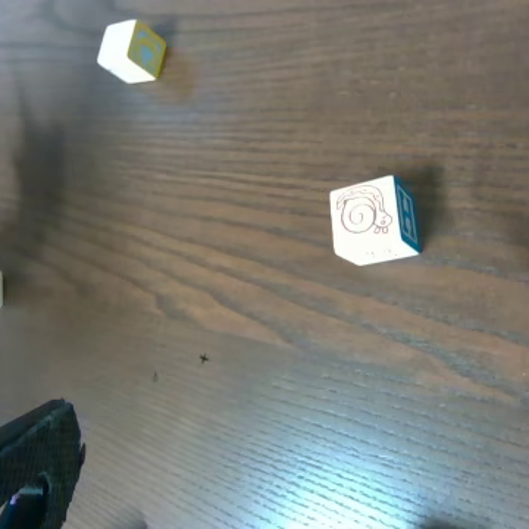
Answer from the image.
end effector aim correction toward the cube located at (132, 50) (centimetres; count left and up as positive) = [11.7, 6.9]
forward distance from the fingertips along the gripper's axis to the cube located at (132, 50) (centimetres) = 27.9
